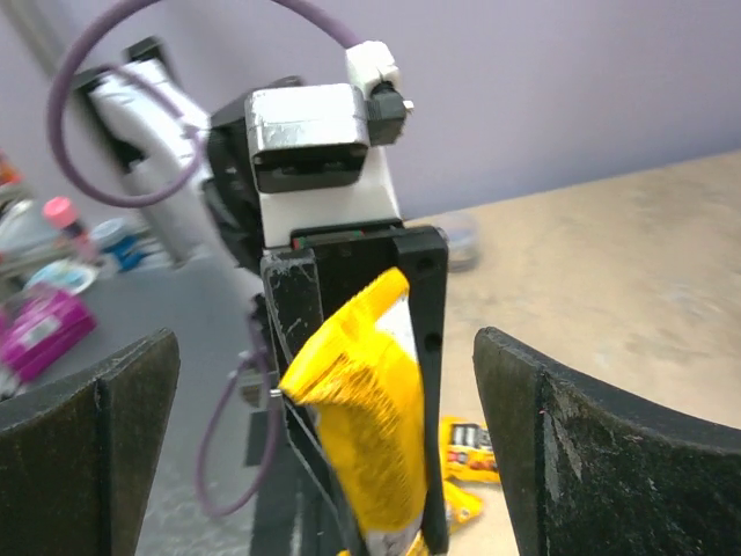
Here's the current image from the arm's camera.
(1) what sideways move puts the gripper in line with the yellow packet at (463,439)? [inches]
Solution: Just about 5.1 inches to the right.
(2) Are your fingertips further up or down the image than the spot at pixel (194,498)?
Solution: In the image, the fingertips appear further up.
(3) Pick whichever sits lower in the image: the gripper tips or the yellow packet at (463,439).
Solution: The yellow packet at (463,439) is lower in the image.
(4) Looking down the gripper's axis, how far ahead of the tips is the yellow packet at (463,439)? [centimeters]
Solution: 10.5 centimeters.
